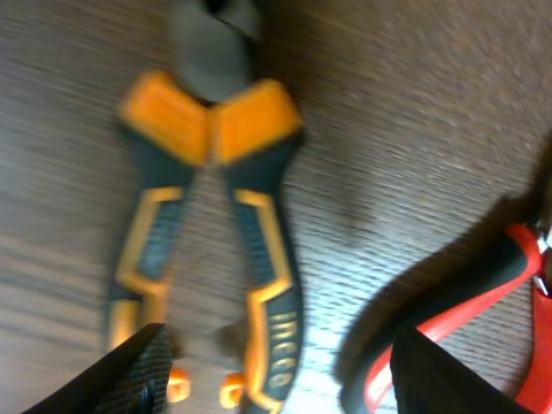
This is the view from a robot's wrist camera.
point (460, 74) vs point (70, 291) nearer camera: point (460, 74)
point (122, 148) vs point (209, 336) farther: point (209, 336)
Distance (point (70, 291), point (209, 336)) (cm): 4.7
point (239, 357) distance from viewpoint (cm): 13.0
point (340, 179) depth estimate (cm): 10.5
